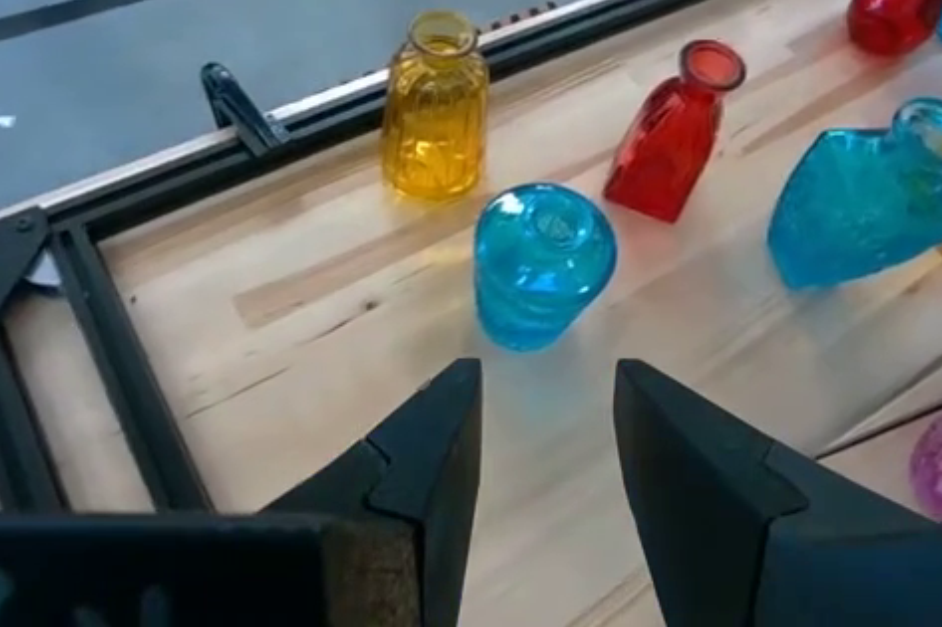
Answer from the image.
Would moving the yellow vase @ column 439, row 74 leftward in the camera view bring it horizontally closer to the red vase @ column 664, row 152? Format: JSON -> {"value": "no"}
To tow the yellow vase @ column 439, row 74 farther from the red vase @ column 664, row 152, which way should the robot drag it, right or left? Format: JSON -> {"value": "left"}
